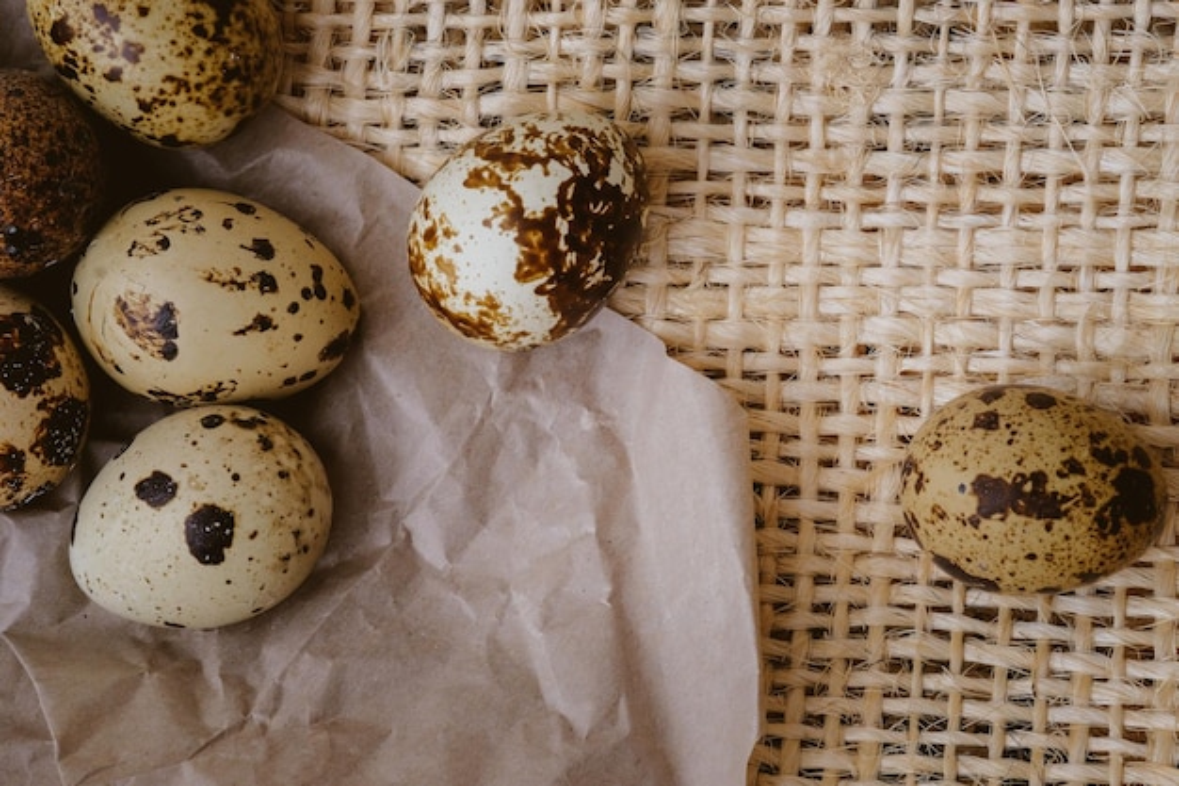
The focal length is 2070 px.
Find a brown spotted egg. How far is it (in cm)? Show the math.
Pixel: (211, 298)
Edges: (76, 283), (358, 317)
Apparent size = √((358 - 76)² + (317 - 283)²) = 284 px
Actual size ≈ 3.4 cm
Distance = focal length × actual size / apparent size = 2070 × 3.4 / 284 = 24.8 cm
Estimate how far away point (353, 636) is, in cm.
25.9
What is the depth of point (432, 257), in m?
0.24
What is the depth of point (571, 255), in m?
0.24
